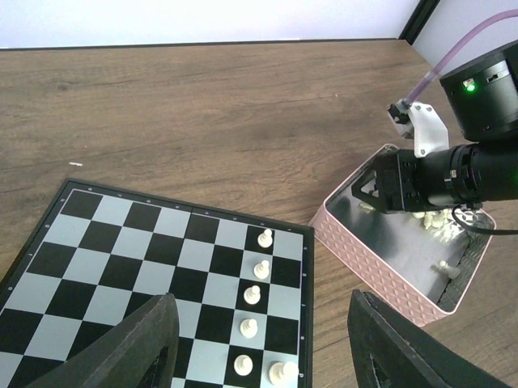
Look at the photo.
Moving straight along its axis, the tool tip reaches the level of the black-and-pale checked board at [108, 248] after 18.6 cm.
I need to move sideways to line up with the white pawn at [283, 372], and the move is 1.8 cm right.
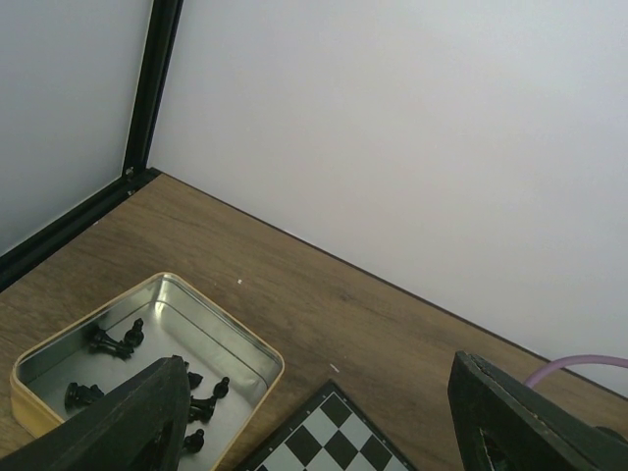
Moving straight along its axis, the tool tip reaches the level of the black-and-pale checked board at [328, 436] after 21.8 cm.
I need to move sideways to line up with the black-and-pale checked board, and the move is 1.0 cm right.
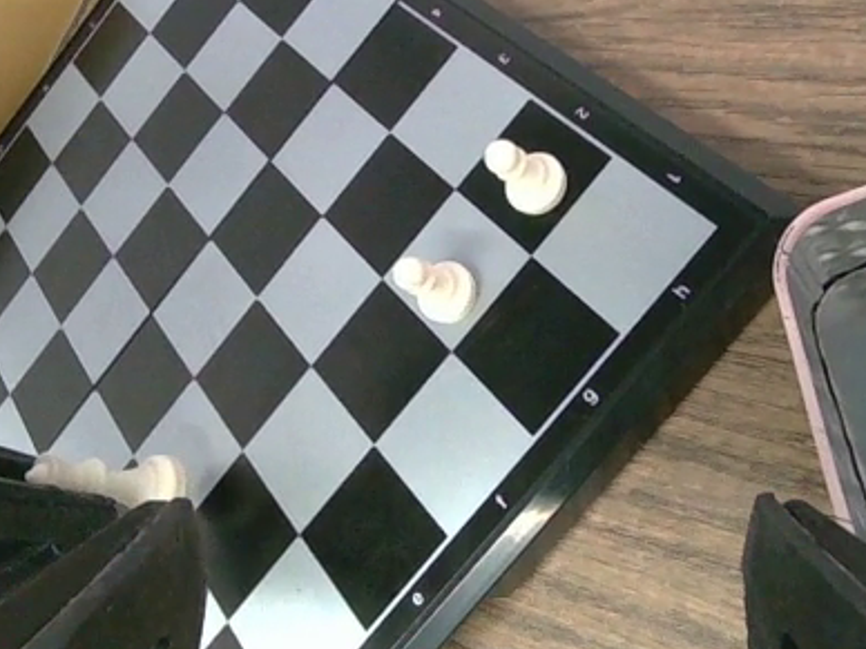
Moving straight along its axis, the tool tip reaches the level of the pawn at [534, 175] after 12.8 cm.
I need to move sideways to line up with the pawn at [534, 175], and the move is 1.5 cm right.
